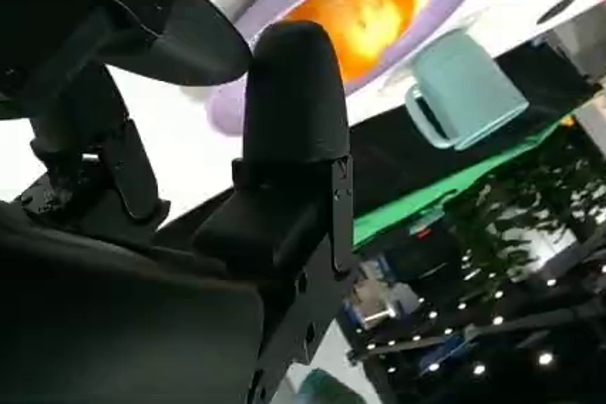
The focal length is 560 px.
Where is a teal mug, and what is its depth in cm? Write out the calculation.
Position in the image: (472, 100)
Opposite edges: (415, 123), (495, 63)
Size in the image = √((495 - 415)² + (123 - 63)²) = 100 px
True size ≈ 9.3 cm
Distance = focal length · true size / size in the image = 560 · 9.3 / 100 = 52.1 cm
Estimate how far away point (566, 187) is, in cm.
405.9
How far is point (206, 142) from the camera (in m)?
0.431
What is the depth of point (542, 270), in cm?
439.4
